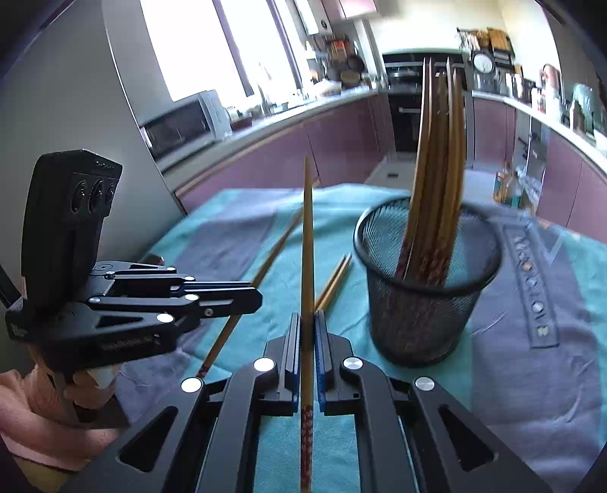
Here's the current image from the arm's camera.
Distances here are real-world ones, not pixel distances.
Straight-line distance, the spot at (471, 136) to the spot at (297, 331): 236 cm.
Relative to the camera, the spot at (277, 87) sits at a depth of 135 cm.
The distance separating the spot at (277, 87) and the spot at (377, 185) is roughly 113 cm.
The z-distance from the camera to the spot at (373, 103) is 166 cm.
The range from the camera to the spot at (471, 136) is 148 cm.
